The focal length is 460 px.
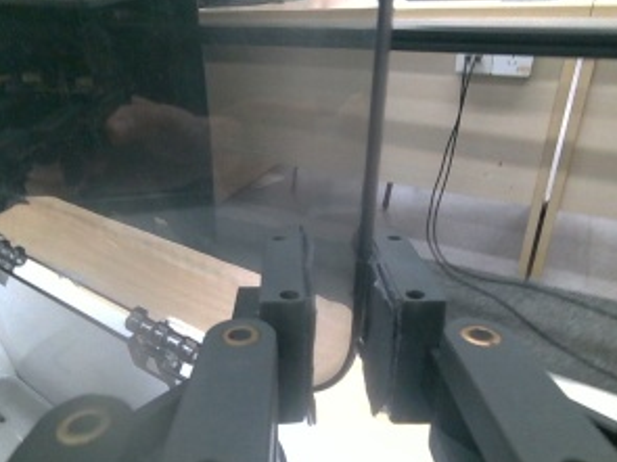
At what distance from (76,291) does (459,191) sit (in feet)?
4.08

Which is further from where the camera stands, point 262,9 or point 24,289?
point 24,289

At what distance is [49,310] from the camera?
0.18 meters

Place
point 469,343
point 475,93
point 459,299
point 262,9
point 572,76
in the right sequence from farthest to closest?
1. point 459,299
2. point 475,93
3. point 572,76
4. point 262,9
5. point 469,343

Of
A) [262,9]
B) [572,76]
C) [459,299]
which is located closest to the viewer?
[262,9]

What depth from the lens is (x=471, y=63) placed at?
3.593ft

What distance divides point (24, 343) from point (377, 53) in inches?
8.83

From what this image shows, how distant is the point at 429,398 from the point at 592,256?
5.208ft

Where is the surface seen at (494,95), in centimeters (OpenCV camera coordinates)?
(45.2, -33.1, 112.2)

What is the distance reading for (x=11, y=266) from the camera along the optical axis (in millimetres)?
188

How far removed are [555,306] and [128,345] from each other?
1335mm

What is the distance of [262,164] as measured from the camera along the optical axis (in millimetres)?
110

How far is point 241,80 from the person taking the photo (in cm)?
10.3

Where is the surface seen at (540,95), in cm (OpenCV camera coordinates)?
(54.3, -31.8, 108.2)

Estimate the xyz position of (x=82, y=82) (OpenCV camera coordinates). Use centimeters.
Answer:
(-8.4, -5.5, 16.6)

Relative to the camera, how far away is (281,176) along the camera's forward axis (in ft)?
0.35

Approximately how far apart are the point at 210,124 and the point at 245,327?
70 mm

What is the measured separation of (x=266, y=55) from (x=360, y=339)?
64 mm

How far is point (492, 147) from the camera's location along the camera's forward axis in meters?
1.19

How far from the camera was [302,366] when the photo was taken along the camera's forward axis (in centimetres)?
7.9

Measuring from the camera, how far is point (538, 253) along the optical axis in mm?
1294

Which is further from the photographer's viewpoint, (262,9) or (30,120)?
(30,120)
